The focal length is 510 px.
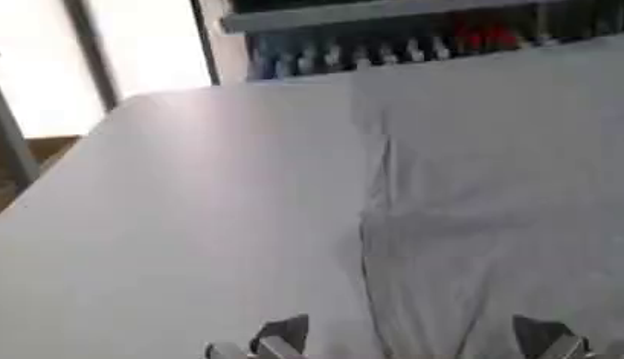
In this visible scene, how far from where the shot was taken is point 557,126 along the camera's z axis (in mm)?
388

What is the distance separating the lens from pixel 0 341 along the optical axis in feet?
0.91

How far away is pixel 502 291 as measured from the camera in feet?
0.79

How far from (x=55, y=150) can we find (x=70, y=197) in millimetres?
1961

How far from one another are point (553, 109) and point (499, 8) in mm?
1156

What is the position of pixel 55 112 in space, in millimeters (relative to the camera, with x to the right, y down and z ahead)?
(-1021, -267, 2201)

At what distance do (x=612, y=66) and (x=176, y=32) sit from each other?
175.7cm

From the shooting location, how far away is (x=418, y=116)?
1.453 feet

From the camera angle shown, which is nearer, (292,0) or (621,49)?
(621,49)

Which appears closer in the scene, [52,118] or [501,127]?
[501,127]

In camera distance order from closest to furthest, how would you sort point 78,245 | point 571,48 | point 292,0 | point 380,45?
point 78,245 → point 571,48 → point 292,0 → point 380,45

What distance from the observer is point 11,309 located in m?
0.30

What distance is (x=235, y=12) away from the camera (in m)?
1.30

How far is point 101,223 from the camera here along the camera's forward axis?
1.196ft

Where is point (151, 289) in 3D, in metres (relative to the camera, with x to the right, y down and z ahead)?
(-0.088, 0.061, 0.292)

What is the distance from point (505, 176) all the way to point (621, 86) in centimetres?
20.5

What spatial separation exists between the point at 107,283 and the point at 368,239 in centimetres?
15.1

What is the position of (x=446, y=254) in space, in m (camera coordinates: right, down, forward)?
(0.075, 0.042, 0.274)

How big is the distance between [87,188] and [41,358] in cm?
18.1

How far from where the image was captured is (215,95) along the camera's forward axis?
570 millimetres

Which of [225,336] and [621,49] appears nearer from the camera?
[225,336]

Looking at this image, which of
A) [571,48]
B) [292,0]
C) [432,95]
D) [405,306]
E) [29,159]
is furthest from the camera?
[292,0]

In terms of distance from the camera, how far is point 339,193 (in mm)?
351
